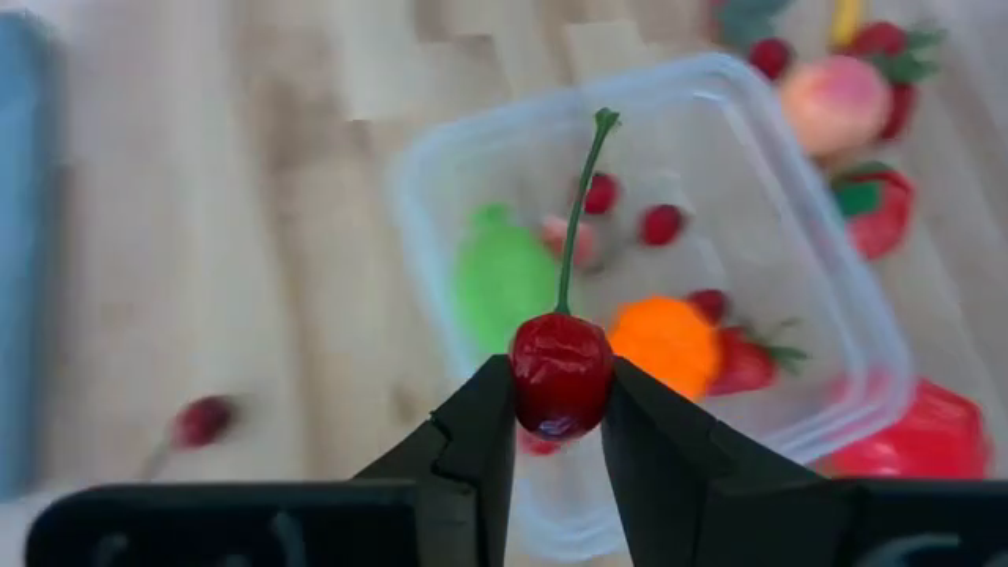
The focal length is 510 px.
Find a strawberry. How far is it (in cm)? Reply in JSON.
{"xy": [873, 191], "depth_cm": 25.0}
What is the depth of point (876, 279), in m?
0.279
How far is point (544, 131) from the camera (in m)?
0.218
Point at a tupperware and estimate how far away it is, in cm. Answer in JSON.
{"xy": [701, 155], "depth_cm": 28.9}
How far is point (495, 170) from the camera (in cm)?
27.7
